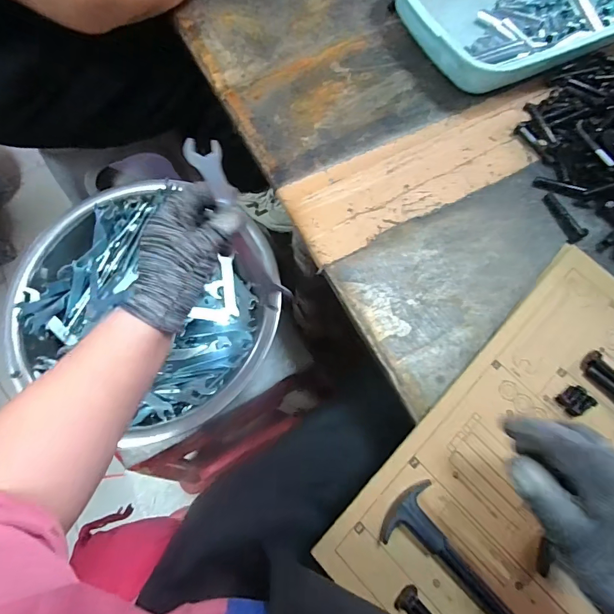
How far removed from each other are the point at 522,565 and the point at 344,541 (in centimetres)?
14.1

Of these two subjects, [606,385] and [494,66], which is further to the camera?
[494,66]

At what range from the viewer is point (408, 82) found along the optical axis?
1.645 ft

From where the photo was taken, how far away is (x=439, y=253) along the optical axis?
1.403 ft

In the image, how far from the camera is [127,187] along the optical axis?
588 mm

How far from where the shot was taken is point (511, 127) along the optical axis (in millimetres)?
480

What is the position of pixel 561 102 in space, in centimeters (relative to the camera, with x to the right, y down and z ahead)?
(30.7, -24.8, 47.3)

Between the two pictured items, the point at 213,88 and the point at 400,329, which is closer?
the point at 400,329

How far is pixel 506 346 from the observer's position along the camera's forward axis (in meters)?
0.386

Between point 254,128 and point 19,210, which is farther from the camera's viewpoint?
point 19,210

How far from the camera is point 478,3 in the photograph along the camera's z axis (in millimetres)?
552

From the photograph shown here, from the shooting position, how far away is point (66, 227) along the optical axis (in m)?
0.553

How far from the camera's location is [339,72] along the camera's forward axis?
51.1 cm

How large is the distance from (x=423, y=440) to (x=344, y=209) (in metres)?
0.245

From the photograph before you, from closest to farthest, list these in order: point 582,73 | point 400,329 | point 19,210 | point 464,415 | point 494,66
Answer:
point 464,415 → point 400,329 → point 494,66 → point 582,73 → point 19,210

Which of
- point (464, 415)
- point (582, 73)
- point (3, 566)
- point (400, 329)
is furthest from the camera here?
point (582, 73)

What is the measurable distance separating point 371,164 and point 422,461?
31.9 centimetres

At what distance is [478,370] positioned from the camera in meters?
0.379

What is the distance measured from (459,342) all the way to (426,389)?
0.058 meters

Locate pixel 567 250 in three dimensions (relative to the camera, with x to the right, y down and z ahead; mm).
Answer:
(263, -60, 407)

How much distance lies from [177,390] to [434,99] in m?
0.489

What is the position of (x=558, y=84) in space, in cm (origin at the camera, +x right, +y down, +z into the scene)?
(31.6, -28.1, 49.0)

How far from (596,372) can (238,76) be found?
0.524 m
